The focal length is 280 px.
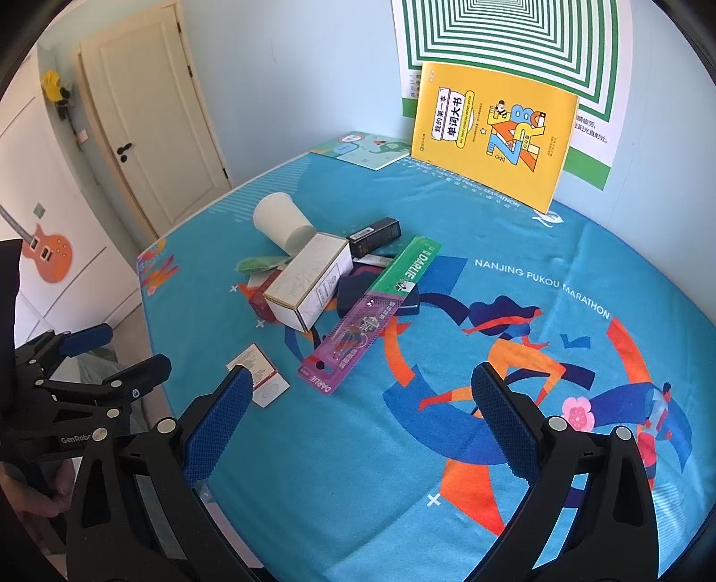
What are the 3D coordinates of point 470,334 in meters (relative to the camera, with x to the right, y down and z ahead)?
(0.116, 0.045, 0.275)

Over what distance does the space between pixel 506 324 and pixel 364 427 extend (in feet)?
0.614

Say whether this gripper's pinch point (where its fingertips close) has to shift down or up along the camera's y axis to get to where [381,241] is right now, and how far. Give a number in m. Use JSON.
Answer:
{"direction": "up", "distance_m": 0.104}

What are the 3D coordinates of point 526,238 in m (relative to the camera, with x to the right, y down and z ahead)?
(0.250, -0.081, 0.358)

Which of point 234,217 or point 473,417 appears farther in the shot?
point 234,217

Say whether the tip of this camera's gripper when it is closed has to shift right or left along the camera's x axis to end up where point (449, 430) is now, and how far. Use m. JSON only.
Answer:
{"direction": "right", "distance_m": 0.078}

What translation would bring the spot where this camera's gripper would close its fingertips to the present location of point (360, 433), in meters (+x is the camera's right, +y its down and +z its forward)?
(-0.002, 0.090, 0.095)

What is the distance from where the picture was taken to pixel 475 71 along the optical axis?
36.1 centimetres

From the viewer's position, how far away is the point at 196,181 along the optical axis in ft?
5.738

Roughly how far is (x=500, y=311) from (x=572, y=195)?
334mm

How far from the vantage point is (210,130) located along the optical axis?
64.73 inches

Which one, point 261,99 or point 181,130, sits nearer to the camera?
point 261,99

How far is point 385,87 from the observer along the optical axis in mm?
547

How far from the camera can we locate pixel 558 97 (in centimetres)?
27.7

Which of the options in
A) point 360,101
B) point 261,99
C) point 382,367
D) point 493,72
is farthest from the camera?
point 261,99

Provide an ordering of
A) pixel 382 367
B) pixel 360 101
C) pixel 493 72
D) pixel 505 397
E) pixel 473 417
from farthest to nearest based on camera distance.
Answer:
pixel 360 101, pixel 493 72, pixel 382 367, pixel 473 417, pixel 505 397

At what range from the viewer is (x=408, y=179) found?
493 millimetres

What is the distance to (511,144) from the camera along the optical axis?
0.385 metres

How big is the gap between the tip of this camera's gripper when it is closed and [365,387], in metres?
0.135

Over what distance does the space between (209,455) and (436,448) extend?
198mm

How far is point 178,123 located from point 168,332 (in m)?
1.962

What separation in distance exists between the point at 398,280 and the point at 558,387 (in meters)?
0.214

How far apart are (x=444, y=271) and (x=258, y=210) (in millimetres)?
273

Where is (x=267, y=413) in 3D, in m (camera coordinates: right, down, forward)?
(-0.093, 0.120, 0.242)

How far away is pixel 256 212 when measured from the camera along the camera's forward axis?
37.4cm

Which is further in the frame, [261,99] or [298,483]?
[261,99]

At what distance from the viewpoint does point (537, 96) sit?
306mm
